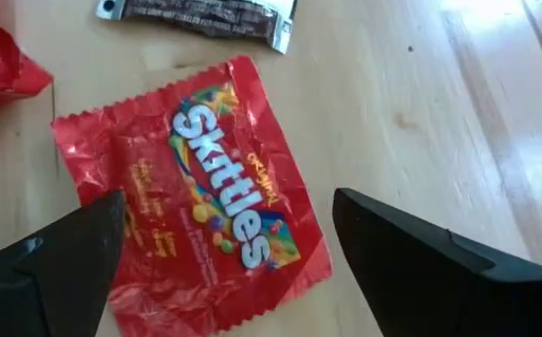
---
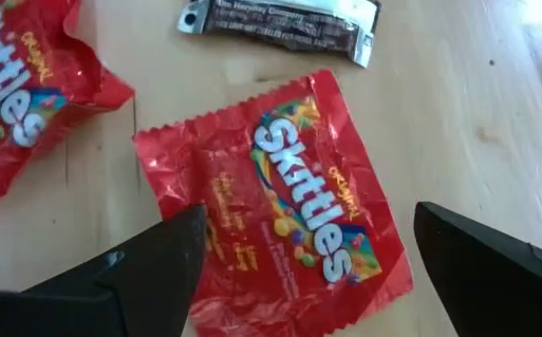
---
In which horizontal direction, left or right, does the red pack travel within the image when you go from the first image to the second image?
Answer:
right
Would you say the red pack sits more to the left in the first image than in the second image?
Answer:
yes
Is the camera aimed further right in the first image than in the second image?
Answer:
yes
